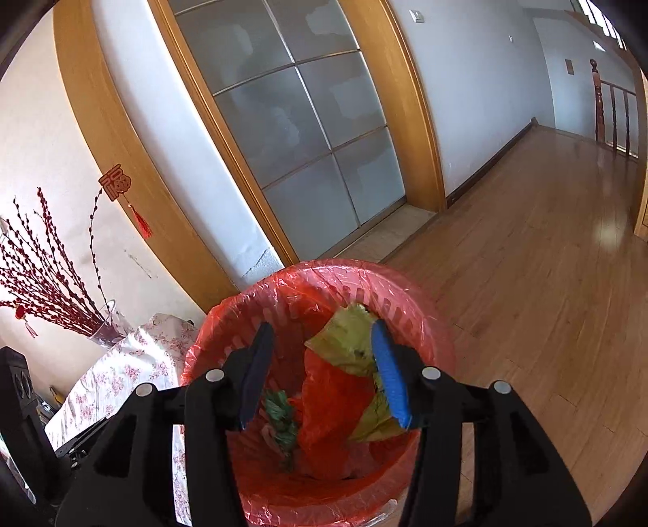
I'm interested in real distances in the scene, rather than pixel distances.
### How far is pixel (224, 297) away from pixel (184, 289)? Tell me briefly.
The straight-line distance between pixel (224, 297) and pixel (184, 289) is 156 mm.

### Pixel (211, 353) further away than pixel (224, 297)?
no

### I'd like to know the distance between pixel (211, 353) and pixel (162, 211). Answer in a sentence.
The segment joining pixel (211, 353) and pixel (162, 211) has a length of 587 mm.

